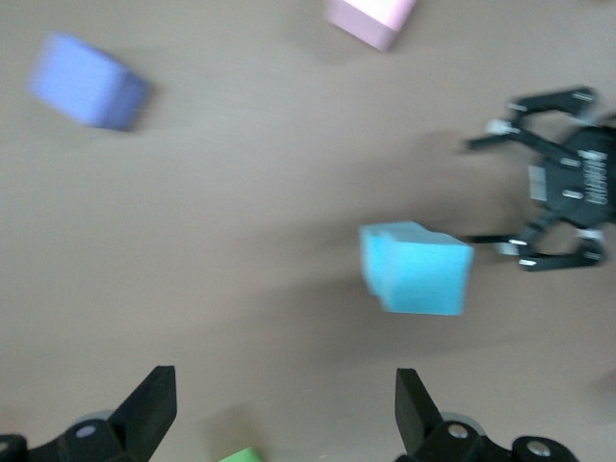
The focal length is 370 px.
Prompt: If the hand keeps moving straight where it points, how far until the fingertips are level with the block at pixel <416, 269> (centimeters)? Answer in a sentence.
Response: In the pointing direction, the distance still to close between the jaws and the block at pixel <416, 269> is 12.0 cm.

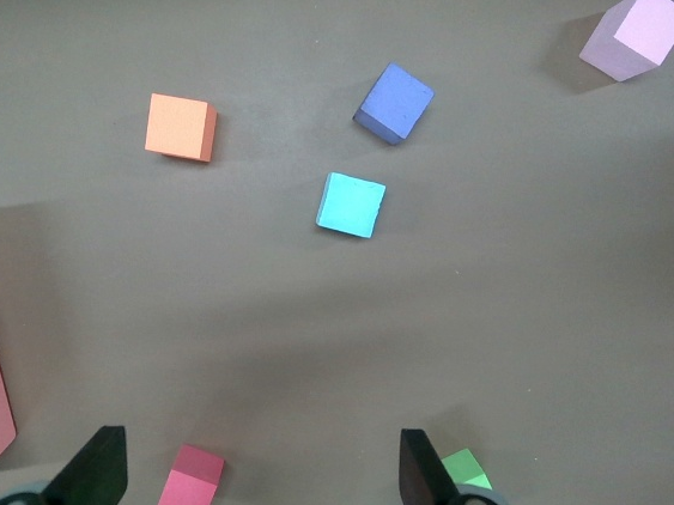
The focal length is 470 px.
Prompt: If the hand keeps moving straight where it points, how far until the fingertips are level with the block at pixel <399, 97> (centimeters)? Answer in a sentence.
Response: In the pointing direction, the distance still to close between the jaws and the block at pixel <399, 97> is 33.9 cm.

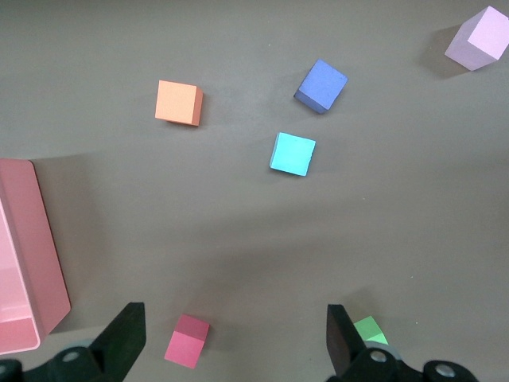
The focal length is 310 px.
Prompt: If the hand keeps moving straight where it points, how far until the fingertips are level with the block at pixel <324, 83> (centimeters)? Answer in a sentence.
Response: In the pointing direction, the distance still to close between the jaws and the block at pixel <324, 83> is 33.7 cm.

